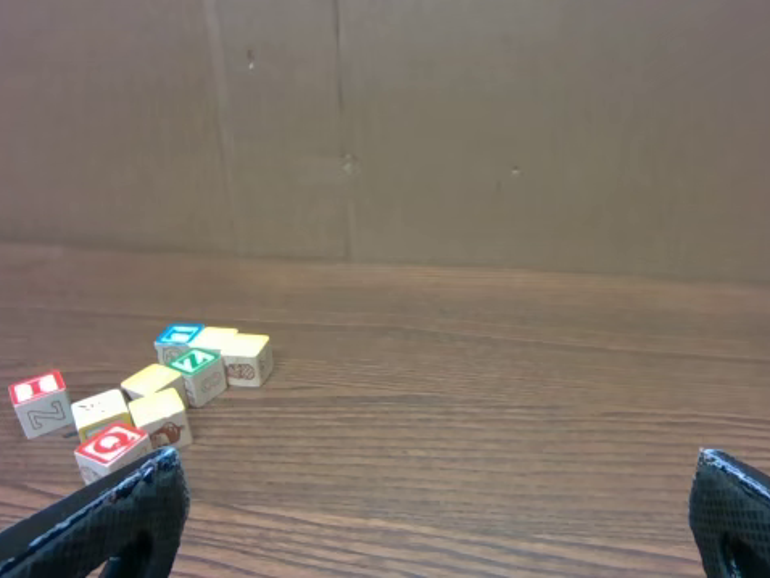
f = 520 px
Prompt: Tell me if the gripper is on the right or left side of the green-printed cube at (202, 367) as shown in the photo.
Response: Right.

Prompt: If the green-printed cube at (202, 367) stays put, which way does the pale wooden block at (41, 400) go to reach it, right or left?
Response: Right.

Prompt: Does 400 millimeters of forward motion overshoot the pale wooden block at (41, 400), in terms of where the gripper's fingertips end up? (yes/no)
Response: Yes.

